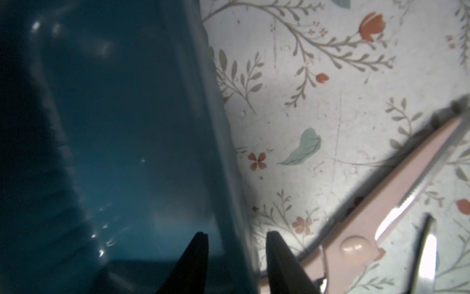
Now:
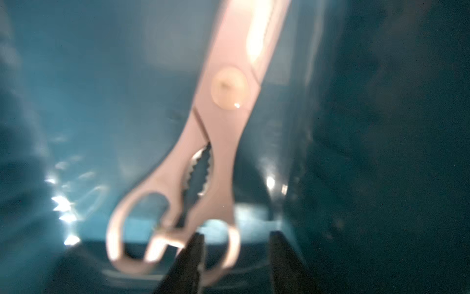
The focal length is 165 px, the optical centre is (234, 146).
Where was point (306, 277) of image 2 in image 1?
on the gripper
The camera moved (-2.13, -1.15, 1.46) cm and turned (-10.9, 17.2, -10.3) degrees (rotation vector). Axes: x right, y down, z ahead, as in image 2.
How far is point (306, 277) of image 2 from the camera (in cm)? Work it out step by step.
Same point in image 1: it moves with the camera, so can't triangulate
Depth by eye ≈ 6.2 cm
